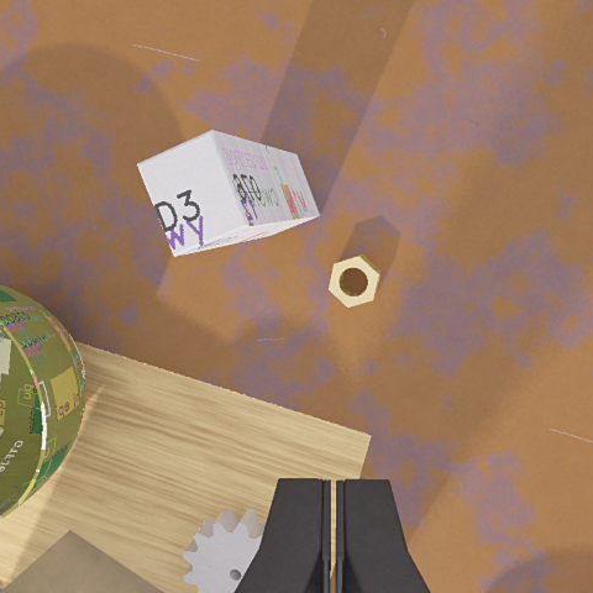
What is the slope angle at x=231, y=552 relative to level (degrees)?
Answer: 0
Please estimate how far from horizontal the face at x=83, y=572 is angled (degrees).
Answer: 90
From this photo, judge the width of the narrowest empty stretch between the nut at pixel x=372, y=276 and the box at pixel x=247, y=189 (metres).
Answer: 0.021
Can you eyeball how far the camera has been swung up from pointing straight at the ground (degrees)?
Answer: 17
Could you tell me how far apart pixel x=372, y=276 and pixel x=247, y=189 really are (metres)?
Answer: 0.088
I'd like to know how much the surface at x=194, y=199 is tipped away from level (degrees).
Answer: 0
